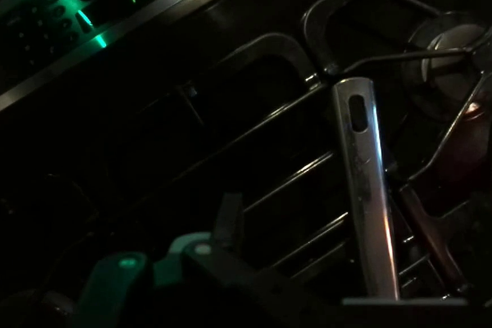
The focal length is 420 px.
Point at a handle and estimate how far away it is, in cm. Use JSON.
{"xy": [366, 188], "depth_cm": 26.3}
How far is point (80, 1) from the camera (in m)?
0.37
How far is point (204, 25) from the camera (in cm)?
35.0
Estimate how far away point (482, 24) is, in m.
0.35
